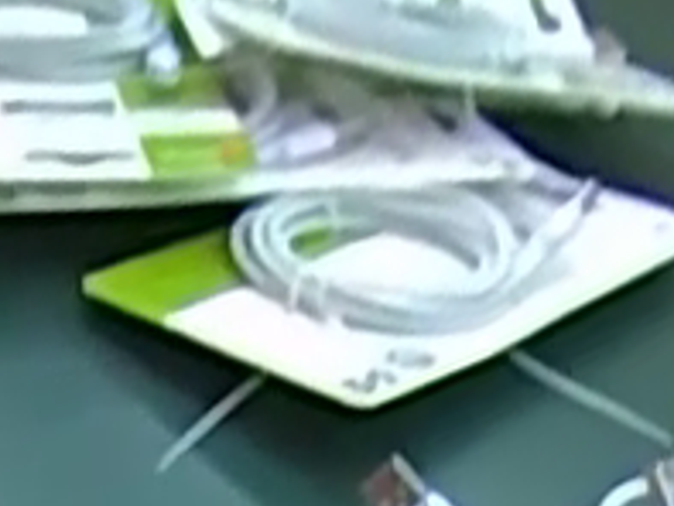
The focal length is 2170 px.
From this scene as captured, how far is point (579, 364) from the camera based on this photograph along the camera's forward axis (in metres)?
0.566

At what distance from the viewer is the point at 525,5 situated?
695 millimetres

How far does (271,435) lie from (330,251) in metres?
0.067

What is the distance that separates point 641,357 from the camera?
581 millimetres

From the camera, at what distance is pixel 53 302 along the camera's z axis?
55.7cm

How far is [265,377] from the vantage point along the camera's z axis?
534mm

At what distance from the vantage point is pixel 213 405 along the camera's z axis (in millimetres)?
531

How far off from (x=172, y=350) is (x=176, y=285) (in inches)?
0.90

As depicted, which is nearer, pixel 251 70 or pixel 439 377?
pixel 439 377

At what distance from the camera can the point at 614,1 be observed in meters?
0.740

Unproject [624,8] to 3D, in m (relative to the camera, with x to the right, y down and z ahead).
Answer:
(0.098, -0.083, 0.743)

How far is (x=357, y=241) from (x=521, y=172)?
0.170 feet

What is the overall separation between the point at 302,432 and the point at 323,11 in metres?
0.138

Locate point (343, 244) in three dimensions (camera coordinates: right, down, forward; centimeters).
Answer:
(0.2, -0.2, 58.4)

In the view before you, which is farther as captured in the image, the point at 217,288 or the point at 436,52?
the point at 436,52

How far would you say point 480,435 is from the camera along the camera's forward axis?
21.40 inches

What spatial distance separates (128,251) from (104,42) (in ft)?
0.209

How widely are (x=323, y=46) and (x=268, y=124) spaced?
28 millimetres

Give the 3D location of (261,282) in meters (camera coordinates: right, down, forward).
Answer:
(-0.019, 0.008, 0.559)

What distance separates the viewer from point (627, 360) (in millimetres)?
579

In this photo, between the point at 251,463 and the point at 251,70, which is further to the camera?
the point at 251,70
